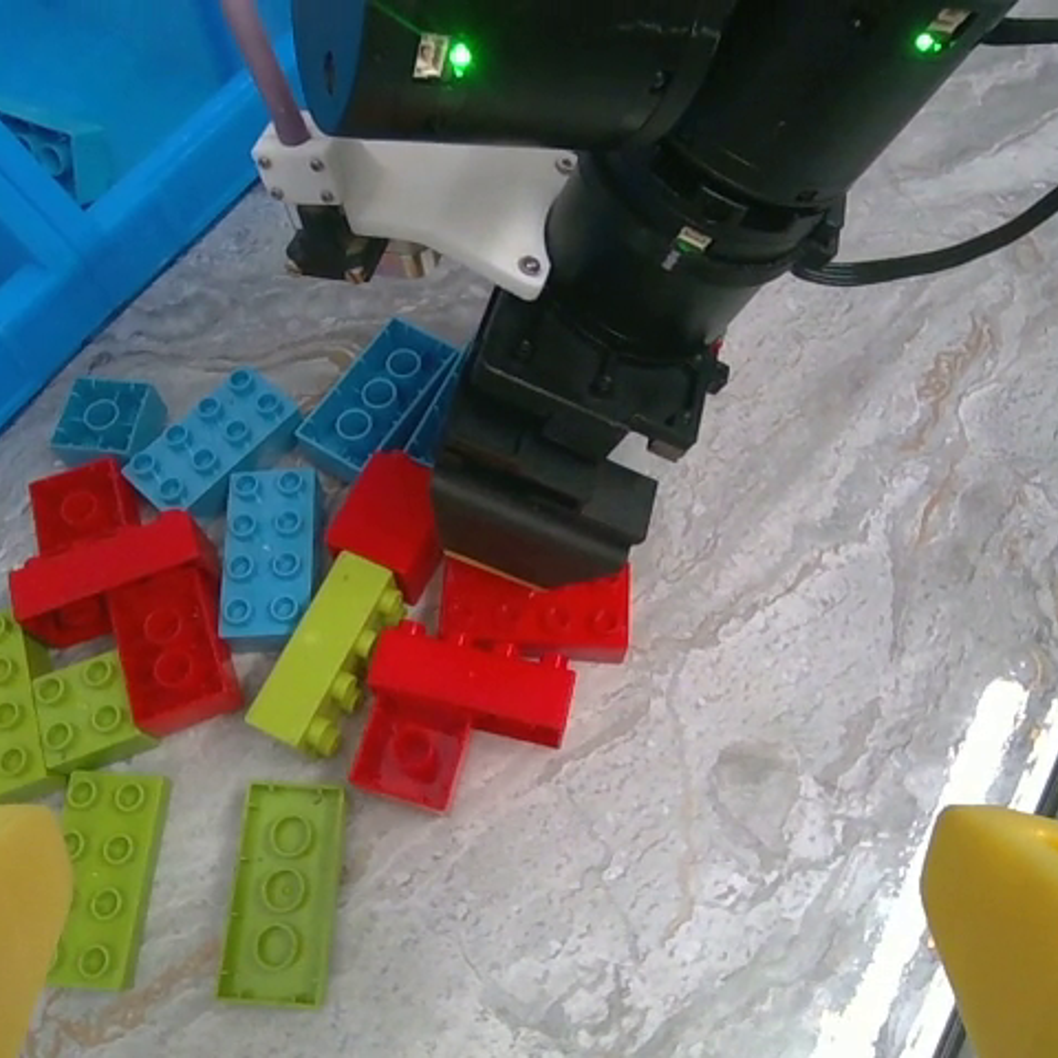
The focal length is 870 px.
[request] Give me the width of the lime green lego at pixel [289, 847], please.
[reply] 3.3 centimetres
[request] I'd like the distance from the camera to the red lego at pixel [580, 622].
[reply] 28.9 centimetres
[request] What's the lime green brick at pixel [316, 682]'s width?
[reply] 2.6 centimetres
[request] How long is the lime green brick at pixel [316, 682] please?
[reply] 6.2 centimetres
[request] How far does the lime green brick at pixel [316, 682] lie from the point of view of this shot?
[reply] 27.3 centimetres
